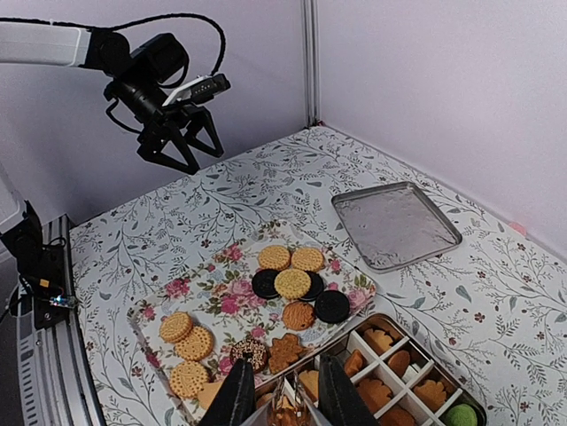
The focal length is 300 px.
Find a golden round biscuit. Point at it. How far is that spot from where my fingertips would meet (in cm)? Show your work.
Where the fingertips would meet: at (288, 366), depth ≈ 9.3 cm
Golden round biscuit: at (292, 283), depth ≈ 39.0 cm
Forward = object depth − fingertip depth = 39.0 − 9.3 = 29.7 cm
Right of the fingertips ≈ 0.9 cm
Down from the fingertips ≈ 4.2 cm
Total distance = √(forward² + right² + down²) = √(29.7² + 0.9² + 4.2²) = 30.0 cm
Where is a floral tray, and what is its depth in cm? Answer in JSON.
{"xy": [213, 292], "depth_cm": 41.0}
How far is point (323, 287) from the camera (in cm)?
39.5
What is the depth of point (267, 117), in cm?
80.0
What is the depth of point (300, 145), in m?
0.738
